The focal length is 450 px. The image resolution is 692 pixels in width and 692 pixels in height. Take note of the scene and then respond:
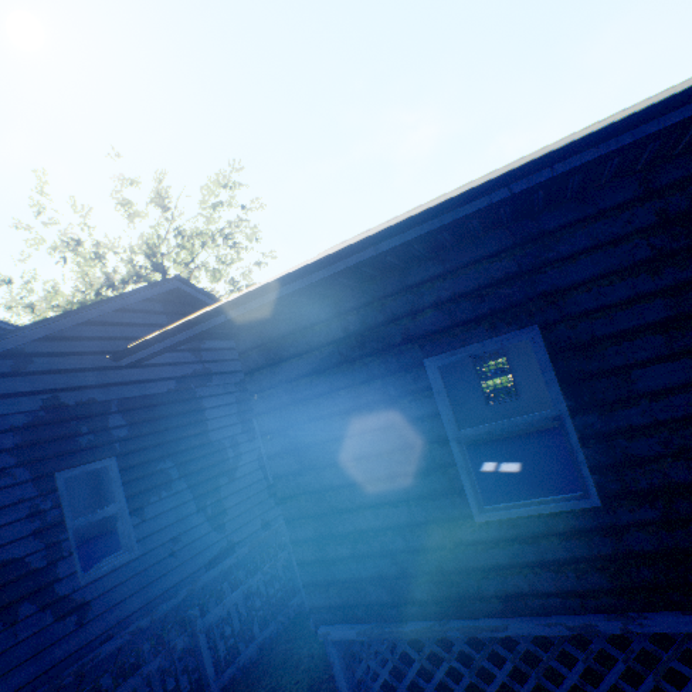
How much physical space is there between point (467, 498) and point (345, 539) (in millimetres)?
1399

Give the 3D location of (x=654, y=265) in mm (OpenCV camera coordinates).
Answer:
(2398, -620, 3823)

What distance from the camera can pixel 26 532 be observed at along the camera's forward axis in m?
5.49

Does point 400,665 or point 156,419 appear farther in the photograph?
point 156,419

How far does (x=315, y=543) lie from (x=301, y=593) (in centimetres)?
373

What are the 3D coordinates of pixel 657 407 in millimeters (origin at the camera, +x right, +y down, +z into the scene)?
(2440, 496, 3818)

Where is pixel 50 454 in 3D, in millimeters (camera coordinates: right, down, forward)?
(-4240, 1557, 6092)

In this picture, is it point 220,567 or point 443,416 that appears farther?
point 220,567

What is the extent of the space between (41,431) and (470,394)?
11381 mm

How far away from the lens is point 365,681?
4873mm

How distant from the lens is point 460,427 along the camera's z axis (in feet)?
46.7

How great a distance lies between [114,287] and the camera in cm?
3151

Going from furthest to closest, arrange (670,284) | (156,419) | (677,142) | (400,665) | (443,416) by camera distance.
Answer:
(156,419) → (400,665) → (443,416) → (670,284) → (677,142)

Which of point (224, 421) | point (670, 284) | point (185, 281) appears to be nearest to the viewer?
point (670, 284)

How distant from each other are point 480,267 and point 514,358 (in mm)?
10075

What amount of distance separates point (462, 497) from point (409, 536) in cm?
70

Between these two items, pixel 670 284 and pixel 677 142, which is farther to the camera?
pixel 670 284

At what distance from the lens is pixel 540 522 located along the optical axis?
4132 mm

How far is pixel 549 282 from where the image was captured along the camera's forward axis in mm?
4097

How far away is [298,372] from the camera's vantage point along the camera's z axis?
5.03 meters

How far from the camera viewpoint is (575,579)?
4.04m

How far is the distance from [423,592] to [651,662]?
2.45 meters

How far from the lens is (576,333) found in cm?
402
